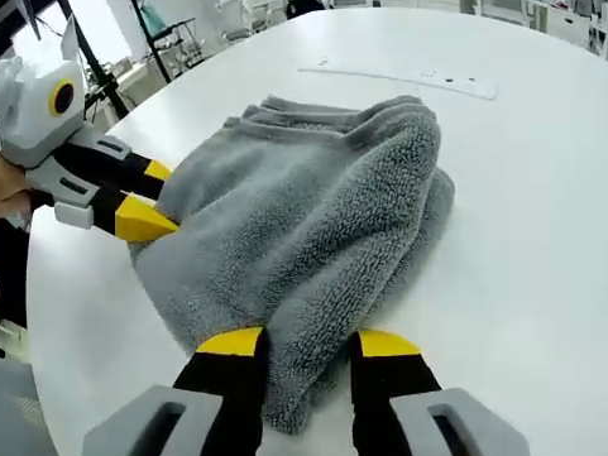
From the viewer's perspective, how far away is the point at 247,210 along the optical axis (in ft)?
0.45

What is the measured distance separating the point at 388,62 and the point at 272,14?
3221mm

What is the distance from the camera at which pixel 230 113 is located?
327 mm

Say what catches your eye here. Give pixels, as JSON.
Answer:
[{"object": "towel", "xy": [306, 214]}]

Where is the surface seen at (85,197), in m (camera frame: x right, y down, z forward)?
(-0.150, -0.018, 0.137)

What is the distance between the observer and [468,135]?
0.19m

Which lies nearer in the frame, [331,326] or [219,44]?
[331,326]

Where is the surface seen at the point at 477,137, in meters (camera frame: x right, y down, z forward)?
(0.153, -0.078, 0.190)

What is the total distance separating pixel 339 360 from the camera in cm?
11.5

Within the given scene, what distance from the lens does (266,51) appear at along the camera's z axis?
0.50 m

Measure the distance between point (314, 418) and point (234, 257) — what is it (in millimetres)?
93

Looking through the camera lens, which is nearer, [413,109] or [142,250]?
[413,109]

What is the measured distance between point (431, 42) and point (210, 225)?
47.3 cm

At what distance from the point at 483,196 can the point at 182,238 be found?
20.3cm

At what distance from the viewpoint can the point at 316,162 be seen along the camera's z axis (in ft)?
0.46

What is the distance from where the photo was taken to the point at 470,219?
15.0 cm

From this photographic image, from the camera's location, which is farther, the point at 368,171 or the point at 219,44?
the point at 219,44

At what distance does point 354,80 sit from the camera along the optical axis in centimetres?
29.8
